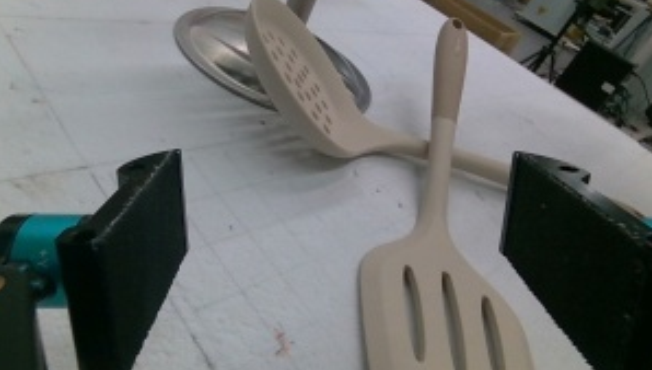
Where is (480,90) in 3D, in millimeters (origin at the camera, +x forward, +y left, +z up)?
(481, -154, 95)

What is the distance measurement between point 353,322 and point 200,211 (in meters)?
0.076

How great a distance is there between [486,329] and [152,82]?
8.14 inches

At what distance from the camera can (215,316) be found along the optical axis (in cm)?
16.4

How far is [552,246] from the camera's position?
90 millimetres

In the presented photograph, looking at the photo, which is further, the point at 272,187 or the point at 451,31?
the point at 451,31

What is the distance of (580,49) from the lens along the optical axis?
271.0cm

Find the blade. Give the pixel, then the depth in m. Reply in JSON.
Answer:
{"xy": [447, 342], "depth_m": 0.189}

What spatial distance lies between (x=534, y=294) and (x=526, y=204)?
0.017m

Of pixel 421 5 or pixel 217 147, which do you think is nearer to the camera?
pixel 217 147

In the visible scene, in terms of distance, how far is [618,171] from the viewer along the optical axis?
46.3 centimetres

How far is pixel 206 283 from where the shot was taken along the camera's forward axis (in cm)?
17.2

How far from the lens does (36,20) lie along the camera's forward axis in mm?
251

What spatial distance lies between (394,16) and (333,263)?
437mm

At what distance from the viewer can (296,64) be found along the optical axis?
28.2cm

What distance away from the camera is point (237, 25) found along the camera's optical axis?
1.124 feet

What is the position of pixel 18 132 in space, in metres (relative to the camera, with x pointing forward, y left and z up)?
(0.187, 0.126, 0.021)

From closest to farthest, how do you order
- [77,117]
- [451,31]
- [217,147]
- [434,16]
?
[77,117], [217,147], [451,31], [434,16]
